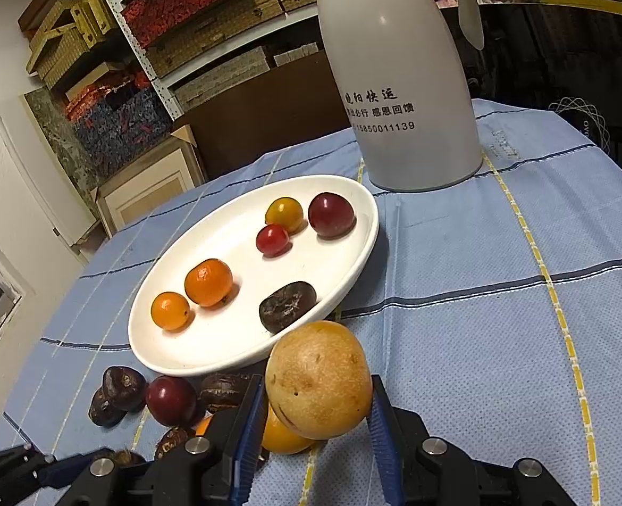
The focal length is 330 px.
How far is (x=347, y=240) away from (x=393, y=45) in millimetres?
187

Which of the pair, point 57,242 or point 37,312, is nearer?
point 37,312

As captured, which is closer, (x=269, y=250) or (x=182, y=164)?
(x=269, y=250)

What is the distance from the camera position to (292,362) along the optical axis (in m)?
0.102

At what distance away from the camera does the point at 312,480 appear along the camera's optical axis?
0.144 metres

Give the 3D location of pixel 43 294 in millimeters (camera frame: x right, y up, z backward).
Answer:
(-1159, -125, -1063)

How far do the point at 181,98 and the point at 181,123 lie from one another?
0.370ft

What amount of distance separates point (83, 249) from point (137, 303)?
135.3cm

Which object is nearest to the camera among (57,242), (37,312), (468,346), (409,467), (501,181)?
(409,467)

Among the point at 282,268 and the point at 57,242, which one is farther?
the point at 57,242

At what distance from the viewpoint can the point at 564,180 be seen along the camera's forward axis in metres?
0.239

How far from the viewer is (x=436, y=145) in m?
0.291

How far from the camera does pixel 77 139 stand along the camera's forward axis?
1294 millimetres

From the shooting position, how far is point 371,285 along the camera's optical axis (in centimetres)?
24.3

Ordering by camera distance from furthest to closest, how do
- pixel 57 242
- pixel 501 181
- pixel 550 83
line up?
pixel 550 83 → pixel 57 242 → pixel 501 181

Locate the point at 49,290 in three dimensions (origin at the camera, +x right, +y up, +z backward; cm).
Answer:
(-114.8, -11.1, -109.5)

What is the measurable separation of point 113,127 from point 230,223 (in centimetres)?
133.2

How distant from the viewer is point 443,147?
292mm

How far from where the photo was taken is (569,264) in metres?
0.179

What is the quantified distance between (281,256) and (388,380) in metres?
0.168

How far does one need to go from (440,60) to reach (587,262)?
0.700 feet

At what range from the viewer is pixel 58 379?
0.332 m

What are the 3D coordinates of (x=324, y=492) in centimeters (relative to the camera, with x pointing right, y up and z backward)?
(0.6, -12.2, -13.5)
